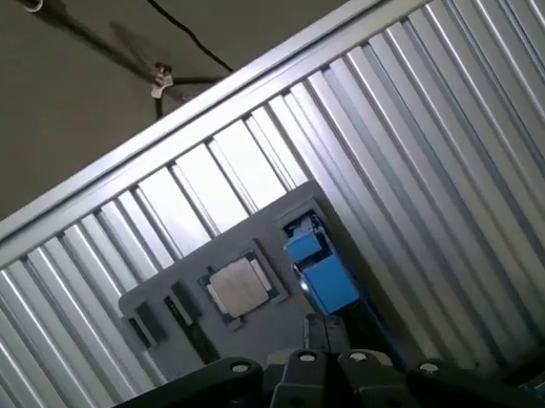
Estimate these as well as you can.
**Check whether the distance from the camera to the surface at column 435, row 223 exceeds 200mm.**
yep

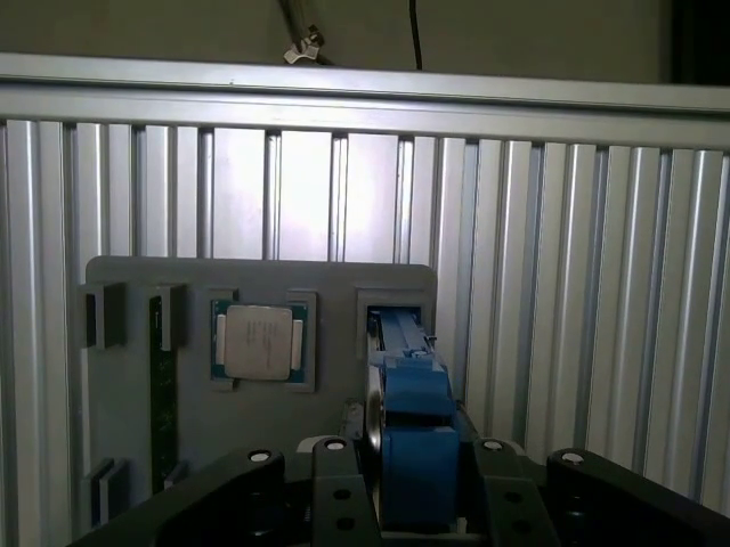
**Check whether the distance from the camera to the surface at column 55, row 353 exceeds 100mm.**
yep

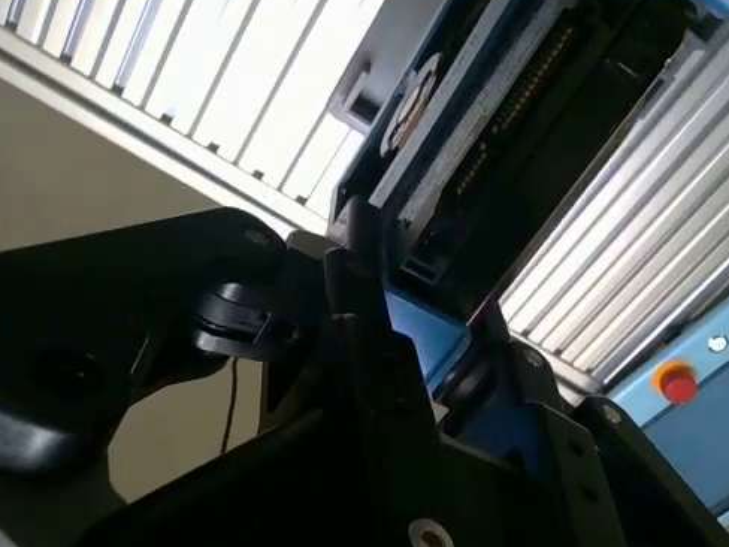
**Check whether the distance from the camera to the surface at column 475, row 386 exceeds 70mm.**
yep

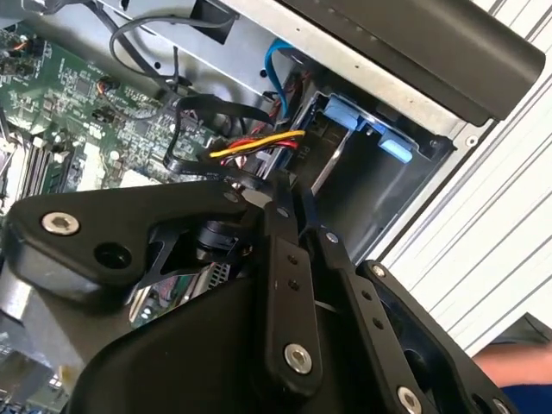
**Check whether the distance from the camera to the surface at column 279, row 307 exceeds 200mm.**
nope

